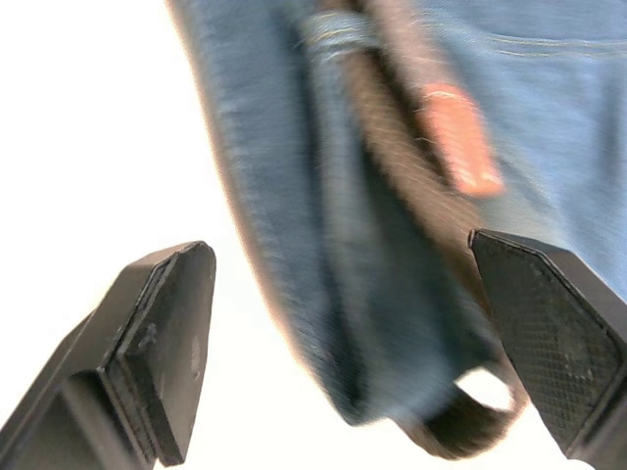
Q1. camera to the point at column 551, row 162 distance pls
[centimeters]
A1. Roughly 18.1 centimeters from the viewpoint.

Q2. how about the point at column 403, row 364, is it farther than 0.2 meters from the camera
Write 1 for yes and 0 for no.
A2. 0

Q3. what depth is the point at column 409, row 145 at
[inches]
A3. About 4.5 inches.

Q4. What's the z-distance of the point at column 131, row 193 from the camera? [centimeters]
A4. Maybe 12.9 centimeters.

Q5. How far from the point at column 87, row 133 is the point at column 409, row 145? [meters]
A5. My estimate is 0.106 meters.

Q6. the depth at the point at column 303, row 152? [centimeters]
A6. It's about 12.6 centimeters away.

